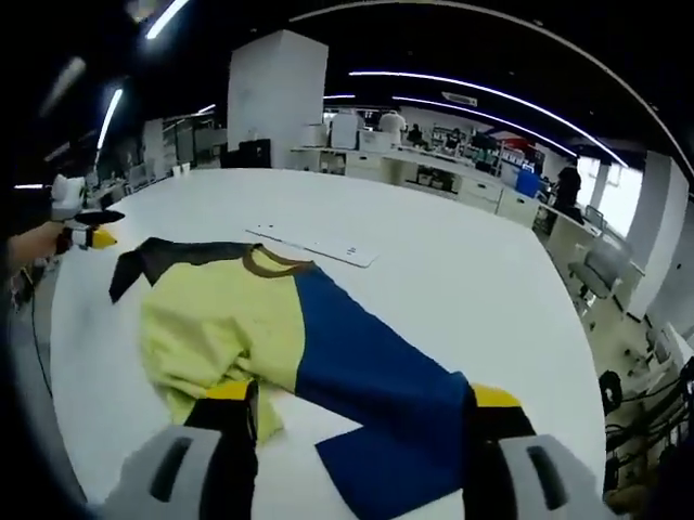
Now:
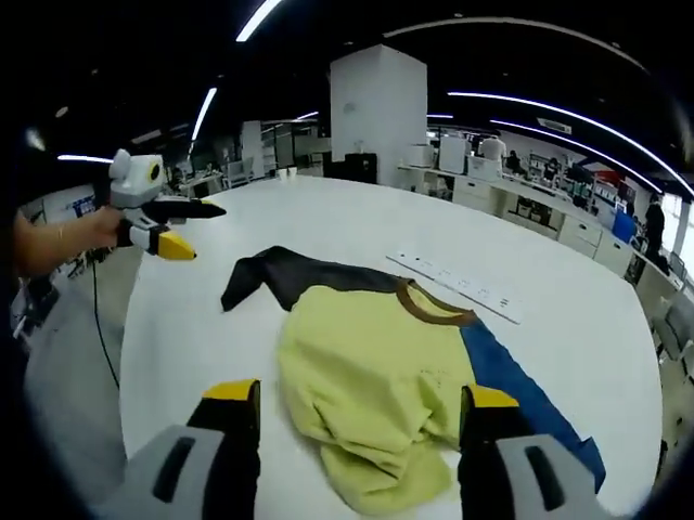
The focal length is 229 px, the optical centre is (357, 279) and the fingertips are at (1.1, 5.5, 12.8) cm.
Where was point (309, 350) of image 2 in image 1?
[158, 313]
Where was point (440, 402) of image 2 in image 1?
[251, 341]
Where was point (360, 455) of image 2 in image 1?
[184, 391]
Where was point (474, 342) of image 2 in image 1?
[308, 288]
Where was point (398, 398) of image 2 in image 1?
[208, 337]
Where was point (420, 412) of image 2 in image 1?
[230, 350]
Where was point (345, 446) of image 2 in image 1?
[172, 384]
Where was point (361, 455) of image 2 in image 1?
[185, 391]
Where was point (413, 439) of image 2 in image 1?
[225, 374]
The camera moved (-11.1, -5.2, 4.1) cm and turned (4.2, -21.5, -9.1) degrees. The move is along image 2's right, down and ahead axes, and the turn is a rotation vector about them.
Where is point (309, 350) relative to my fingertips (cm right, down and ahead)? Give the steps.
In image 1: (158, 313)
Lens distortion: too large to triangulate
Depth ≈ 23.0 cm
Right of the camera ≈ -5.0 cm
Down from the camera ≈ 7.5 cm
Offset = (right, down, depth) - fingertips = (-5.0, 7.5, 23.0) - (1.1, 5.5, 12.8) = (-6.1, 2.0, 10.2) cm
Between the fingers? no
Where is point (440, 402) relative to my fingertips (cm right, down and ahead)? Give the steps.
In image 1: (251, 341)
Lens distortion: too large to triangulate
Depth ≈ 17.7 cm
Right of the camera ≈ 7.6 cm
Down from the camera ≈ 11.2 cm
Offset = (right, down, depth) - fingertips = (7.6, 11.2, 17.7) - (1.1, 5.5, 12.8) = (6.5, 5.7, 4.9) cm
Between the fingers? no
